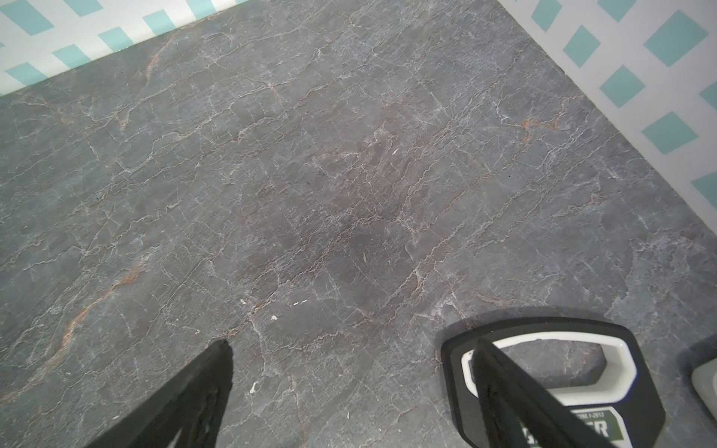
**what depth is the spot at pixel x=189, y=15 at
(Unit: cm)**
Roughly 34.2cm

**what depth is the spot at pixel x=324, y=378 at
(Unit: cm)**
Roughly 18.7cm

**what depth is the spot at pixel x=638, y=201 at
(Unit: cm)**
Roughly 21.1cm

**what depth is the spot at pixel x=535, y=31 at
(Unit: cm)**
Roughly 32.0cm

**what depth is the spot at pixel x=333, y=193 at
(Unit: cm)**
Roughly 23.3cm

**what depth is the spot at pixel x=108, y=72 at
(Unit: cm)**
Roughly 30.4cm

